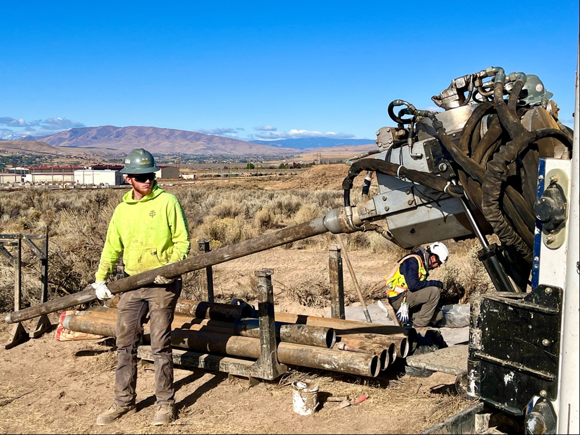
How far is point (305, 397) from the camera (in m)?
4.906
